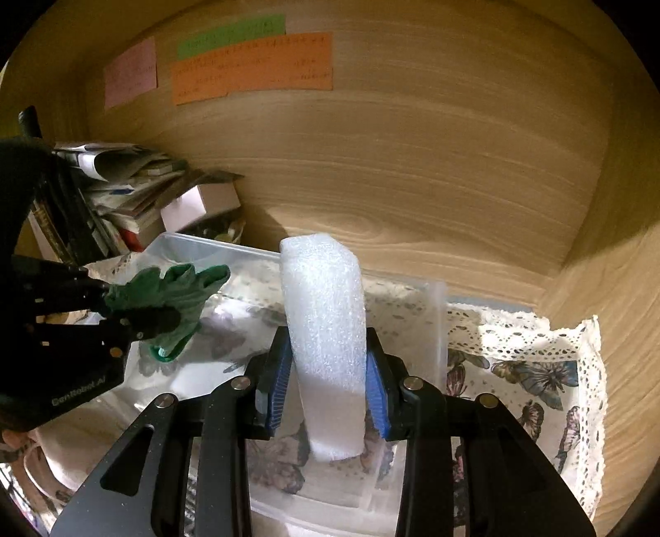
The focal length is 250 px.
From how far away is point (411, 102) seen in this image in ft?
0.618

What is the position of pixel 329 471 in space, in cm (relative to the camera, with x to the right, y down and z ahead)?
(0.2, 14.0, 14.1)

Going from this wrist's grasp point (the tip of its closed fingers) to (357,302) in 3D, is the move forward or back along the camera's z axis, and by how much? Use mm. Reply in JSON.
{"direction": "back", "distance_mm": 34}

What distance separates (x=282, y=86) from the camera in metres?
0.203

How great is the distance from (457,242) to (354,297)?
0.238 metres

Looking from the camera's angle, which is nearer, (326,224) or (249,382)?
(249,382)

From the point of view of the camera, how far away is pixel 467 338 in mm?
214

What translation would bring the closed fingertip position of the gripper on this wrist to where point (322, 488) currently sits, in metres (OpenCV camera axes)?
(-0.004, 0.114, 0.002)

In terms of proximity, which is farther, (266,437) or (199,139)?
(199,139)

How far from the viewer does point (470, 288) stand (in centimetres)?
31.1

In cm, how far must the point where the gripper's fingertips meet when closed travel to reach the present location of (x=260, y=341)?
11.6

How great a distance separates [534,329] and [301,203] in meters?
0.310

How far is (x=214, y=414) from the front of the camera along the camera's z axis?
6.0 centimetres

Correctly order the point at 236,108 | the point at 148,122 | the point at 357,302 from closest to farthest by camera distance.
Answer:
the point at 357,302
the point at 236,108
the point at 148,122

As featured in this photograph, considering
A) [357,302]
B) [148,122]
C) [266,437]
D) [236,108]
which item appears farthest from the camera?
[148,122]

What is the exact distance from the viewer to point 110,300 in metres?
0.121

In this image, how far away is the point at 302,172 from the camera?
269mm

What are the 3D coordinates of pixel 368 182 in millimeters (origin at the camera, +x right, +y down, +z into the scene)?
(46, -98, 259)

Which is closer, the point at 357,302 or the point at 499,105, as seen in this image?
the point at 357,302

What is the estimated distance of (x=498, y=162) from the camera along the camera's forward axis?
19.8 centimetres

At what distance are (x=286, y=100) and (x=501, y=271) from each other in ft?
1.085

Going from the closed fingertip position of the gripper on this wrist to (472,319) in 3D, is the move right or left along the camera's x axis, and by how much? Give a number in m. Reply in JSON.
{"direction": "right", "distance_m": 0.152}

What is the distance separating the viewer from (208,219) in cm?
26.3

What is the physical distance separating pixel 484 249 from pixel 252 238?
314mm

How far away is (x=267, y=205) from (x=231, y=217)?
0.049 meters

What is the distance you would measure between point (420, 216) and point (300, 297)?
0.731ft

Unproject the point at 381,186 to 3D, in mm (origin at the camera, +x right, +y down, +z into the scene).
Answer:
(60, -94, 258)
